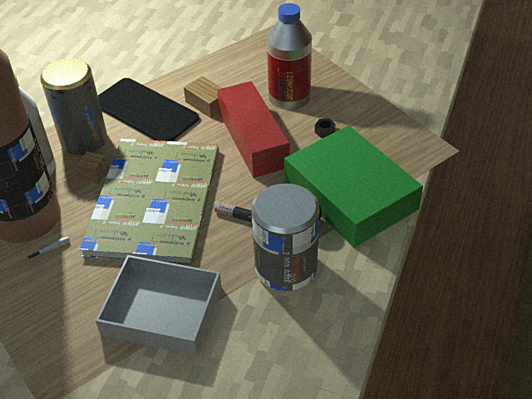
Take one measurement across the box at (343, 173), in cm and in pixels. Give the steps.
Real size ~ 14.9 cm
Edge pixels: (313, 144), (395, 223)
Size in the image = sqrt((395 - 313)**2 + (223 - 144)**2) = 114 px
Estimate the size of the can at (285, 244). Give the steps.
Real size ~ 12.4 cm
Edge pixels: (285, 184), (285, 290)
Size in the image = 290 - 184 = 106 px
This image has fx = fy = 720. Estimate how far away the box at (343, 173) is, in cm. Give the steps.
Depth = focal length * real size / size in the image = 720 * 14.9 / 114 = 94.1 cm
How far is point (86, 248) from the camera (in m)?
0.871
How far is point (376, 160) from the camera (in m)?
0.919
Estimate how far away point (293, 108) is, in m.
1.060
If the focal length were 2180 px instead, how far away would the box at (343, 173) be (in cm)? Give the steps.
Depth = focal length * real size / size in the image = 2180 * 14.9 / 114 = 284.9 cm
